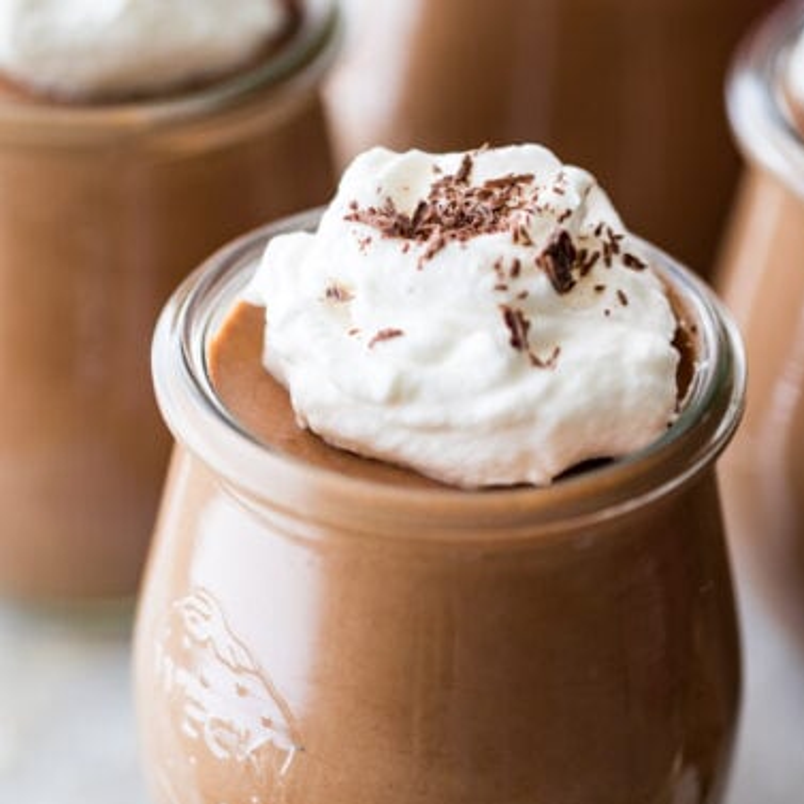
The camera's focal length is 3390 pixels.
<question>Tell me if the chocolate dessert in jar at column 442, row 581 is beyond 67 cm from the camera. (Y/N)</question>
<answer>N</answer>
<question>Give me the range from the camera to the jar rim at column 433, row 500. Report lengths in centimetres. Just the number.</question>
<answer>36.9</answer>
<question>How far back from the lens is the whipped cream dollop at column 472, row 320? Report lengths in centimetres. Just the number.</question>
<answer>38.0</answer>
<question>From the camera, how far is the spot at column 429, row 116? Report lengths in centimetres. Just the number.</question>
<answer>51.1</answer>
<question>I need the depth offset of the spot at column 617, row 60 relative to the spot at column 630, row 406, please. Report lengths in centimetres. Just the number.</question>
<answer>12.8</answer>
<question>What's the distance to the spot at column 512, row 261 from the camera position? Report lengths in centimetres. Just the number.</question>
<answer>38.3</answer>
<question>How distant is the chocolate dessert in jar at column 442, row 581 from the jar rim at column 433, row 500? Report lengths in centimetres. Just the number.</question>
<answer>1.1</answer>
